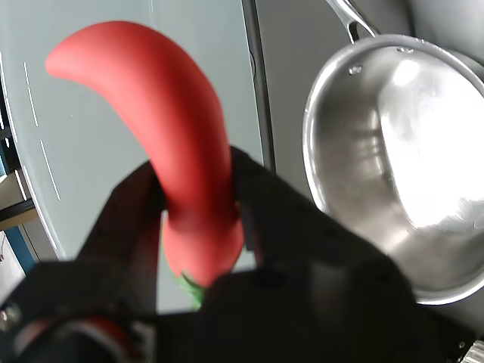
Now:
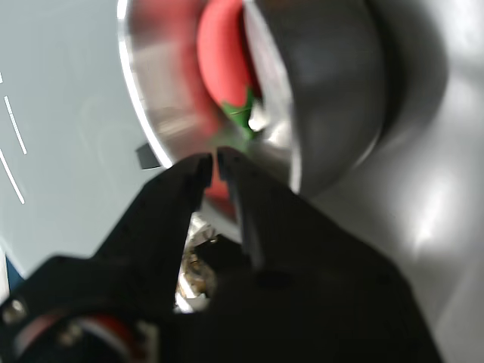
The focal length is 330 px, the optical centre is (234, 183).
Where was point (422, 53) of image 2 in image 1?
out of view
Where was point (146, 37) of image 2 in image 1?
[327, 122]
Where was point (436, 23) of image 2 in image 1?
out of view
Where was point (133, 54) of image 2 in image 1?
[315, 138]
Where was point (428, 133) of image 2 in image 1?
out of view
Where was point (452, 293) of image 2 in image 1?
out of view
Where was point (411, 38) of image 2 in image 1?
out of view
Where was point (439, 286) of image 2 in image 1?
out of view
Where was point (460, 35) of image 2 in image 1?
out of view
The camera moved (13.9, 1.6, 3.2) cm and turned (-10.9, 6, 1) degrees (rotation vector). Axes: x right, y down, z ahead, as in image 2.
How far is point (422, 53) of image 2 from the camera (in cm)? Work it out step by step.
In image 1: out of view, so can't triangulate
Estimated depth ~ 14.3 cm
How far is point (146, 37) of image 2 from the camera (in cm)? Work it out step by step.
In image 1: (327, 122)
Lens distortion: too large to triangulate
Estimated depth ~ 26.9 cm
